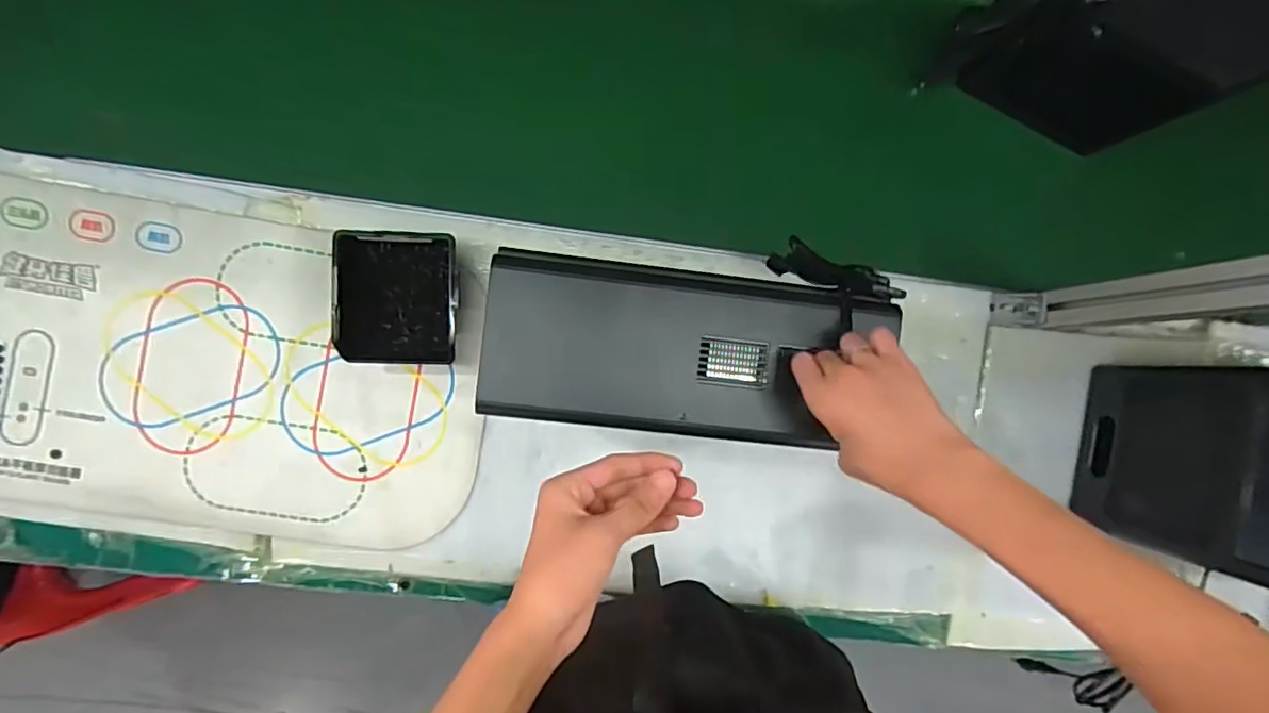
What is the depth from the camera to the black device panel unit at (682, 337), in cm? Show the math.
Opposite edges: (486, 306), (837, 345)
Real size parallel to the image plane ≈ 29.8 cm
Apparent size = √((837 - 486)² + (345 - 306)²) = 353 px
Focal length ≈ 610 px
Depth = focal length · real size / apparent size = 610 · 29.8 / 353 = 51.5 cm
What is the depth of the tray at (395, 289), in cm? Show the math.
Opposite edges: (395, 232), (395, 364)
Real size parallel to the image plane ≈ 13.9 cm
Apparent size = 364 - 232 = 132 px
Depth = focal length · real size / apparent size = 610 · 13.9 / 132 = 64.2 cm
